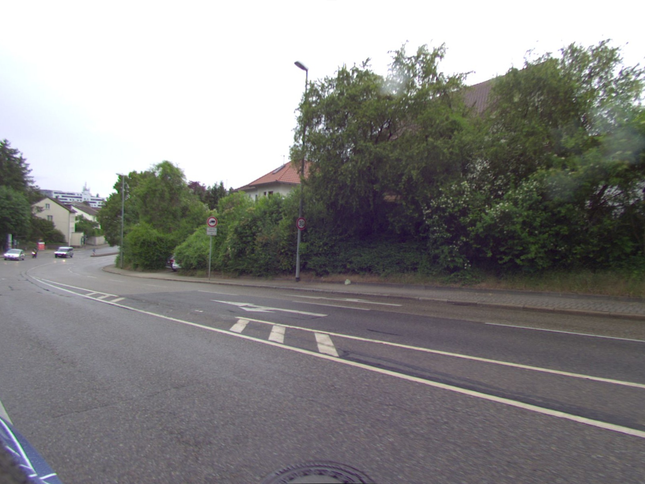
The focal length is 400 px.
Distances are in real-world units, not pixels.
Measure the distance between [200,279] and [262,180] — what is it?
19433 millimetres

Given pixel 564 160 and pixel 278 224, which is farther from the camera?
pixel 278 224

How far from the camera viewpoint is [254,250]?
75.0 feet

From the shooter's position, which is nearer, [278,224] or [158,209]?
[278,224]

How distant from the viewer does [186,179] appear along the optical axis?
141ft

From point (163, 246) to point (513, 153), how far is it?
106 feet

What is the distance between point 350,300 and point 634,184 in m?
8.62

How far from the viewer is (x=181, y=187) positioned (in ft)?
136

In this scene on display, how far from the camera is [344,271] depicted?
60.7ft

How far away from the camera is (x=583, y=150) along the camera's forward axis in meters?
12.0

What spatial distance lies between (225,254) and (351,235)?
9618 millimetres

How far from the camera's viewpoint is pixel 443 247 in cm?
1478

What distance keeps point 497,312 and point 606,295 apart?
3.75 meters

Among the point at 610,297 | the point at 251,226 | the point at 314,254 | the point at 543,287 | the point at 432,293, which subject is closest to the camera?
the point at 610,297

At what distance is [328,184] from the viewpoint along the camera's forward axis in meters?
16.4

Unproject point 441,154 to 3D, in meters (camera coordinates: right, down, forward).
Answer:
(4.15, -2.97, 13.94)

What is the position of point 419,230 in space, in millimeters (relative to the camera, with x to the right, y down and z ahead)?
(4129, -494, 17031)

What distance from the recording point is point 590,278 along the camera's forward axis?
1183 centimetres

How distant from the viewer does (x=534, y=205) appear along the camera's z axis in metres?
12.6

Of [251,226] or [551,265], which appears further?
[251,226]

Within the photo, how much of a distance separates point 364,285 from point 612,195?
9.25 meters

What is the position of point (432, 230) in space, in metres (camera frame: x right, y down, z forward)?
(4.01, -0.42, 14.50)

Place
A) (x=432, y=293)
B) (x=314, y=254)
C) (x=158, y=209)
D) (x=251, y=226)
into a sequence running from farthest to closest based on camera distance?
1. (x=158, y=209)
2. (x=251, y=226)
3. (x=314, y=254)
4. (x=432, y=293)
